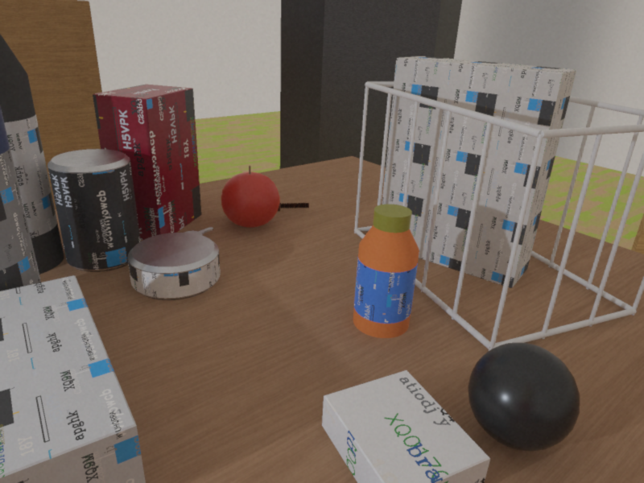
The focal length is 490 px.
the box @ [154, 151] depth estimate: 52 cm.
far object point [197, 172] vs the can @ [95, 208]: Point [197, 172].
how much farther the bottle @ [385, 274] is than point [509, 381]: 10 cm.
